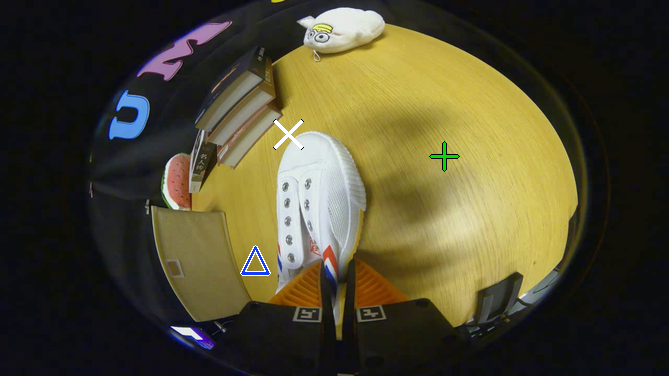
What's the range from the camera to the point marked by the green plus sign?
16 centimeters
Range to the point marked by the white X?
26 centimeters
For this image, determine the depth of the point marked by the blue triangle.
28 centimeters
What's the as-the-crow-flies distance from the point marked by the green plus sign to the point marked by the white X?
23 centimeters
